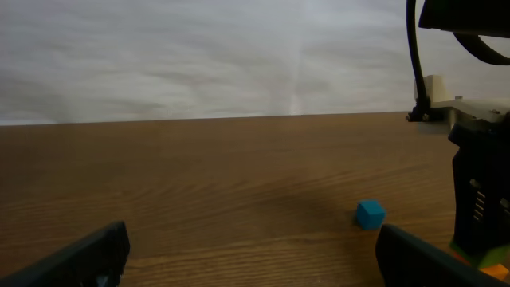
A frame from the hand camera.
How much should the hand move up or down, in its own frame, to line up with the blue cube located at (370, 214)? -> Down 6.2 inches.
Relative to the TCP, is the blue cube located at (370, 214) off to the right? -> Yes.
